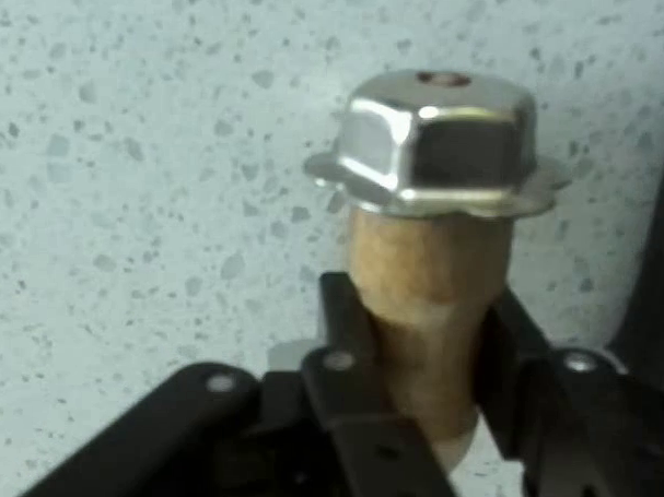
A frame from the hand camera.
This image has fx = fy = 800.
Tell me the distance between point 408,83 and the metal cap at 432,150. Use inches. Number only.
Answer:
0.7
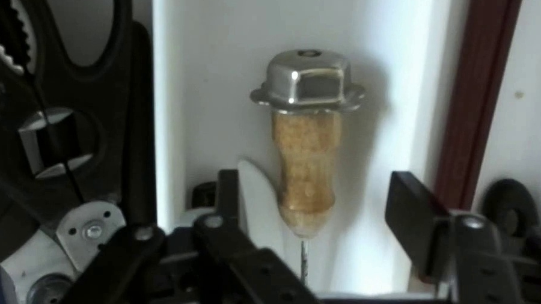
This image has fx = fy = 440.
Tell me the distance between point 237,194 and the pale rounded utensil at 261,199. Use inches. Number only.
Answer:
2.7
